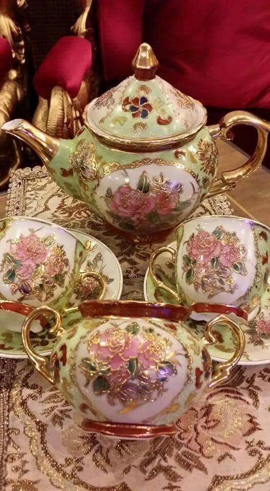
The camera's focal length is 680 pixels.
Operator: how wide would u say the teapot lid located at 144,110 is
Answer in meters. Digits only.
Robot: 0.108
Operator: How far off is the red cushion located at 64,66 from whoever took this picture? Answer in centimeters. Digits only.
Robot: 88.4
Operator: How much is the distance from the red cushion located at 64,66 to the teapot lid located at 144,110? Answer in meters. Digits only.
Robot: 0.319
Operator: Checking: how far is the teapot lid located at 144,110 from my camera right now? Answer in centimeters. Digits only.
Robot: 60.3
